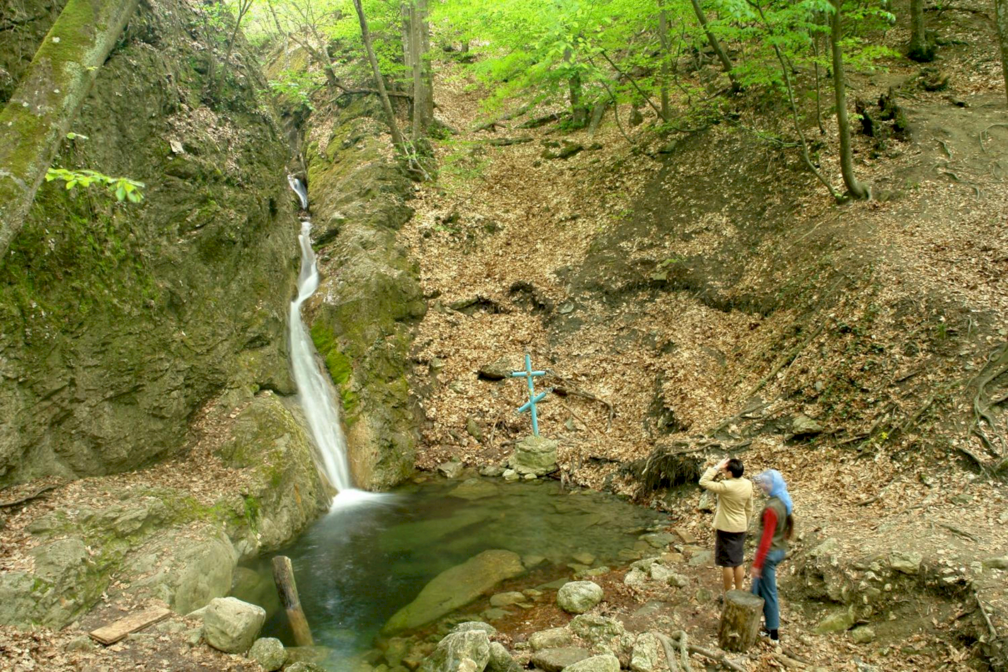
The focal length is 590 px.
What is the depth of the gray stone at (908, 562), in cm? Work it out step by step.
Endpoints: (889, 560), (922, 560)
True size ≈ 31.6 cm
Size in the image = 922 - 889 = 33 px
Distance = focal length × true size / size in the image = 590 × 31.6 / 33 = 565.0 cm
